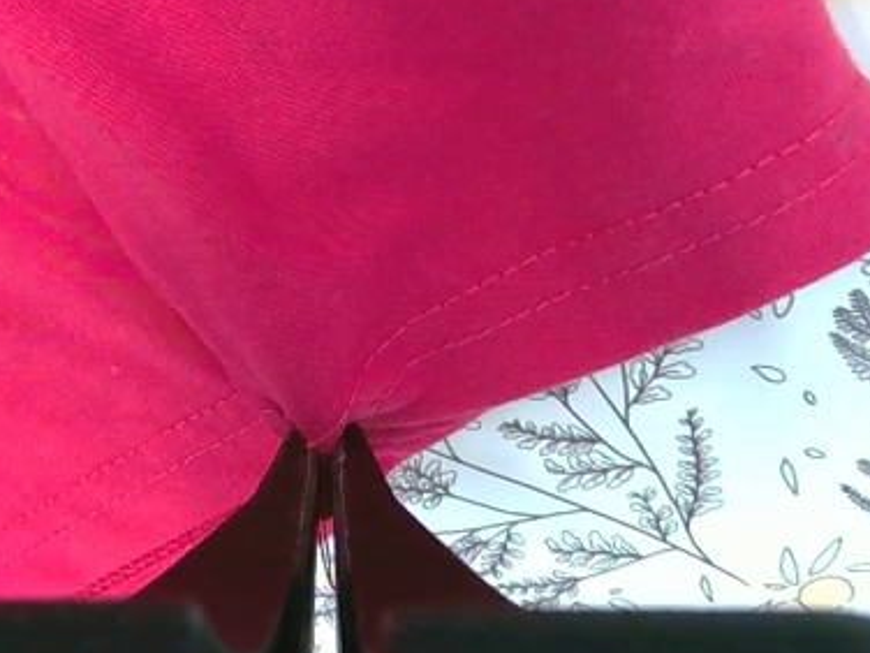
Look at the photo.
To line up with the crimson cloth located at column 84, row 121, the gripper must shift left.
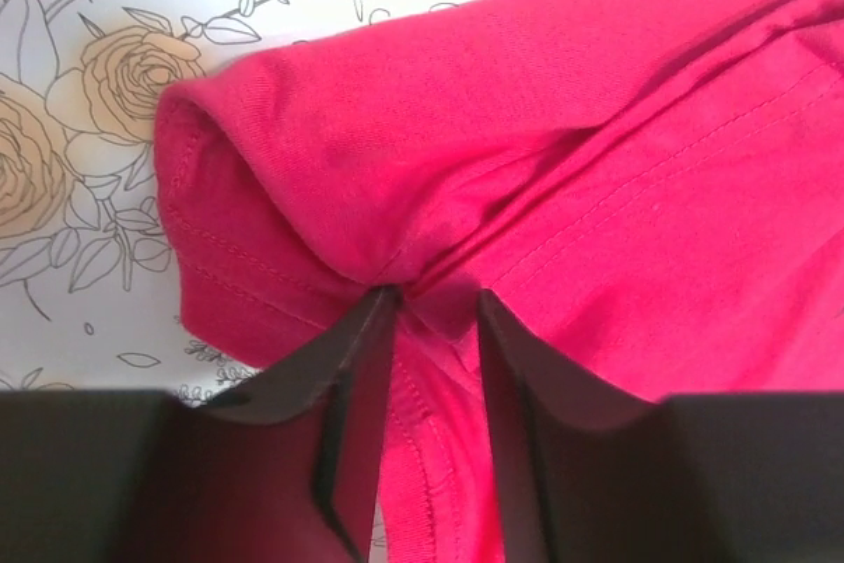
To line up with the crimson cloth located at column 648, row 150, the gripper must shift right.
